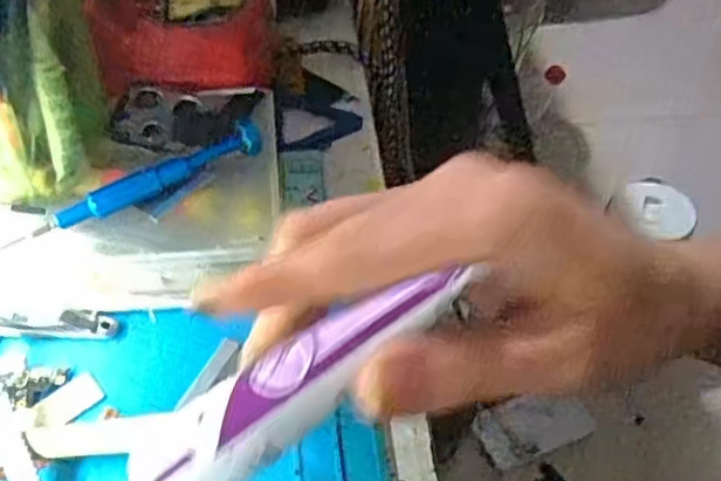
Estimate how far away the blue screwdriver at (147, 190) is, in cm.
30.1
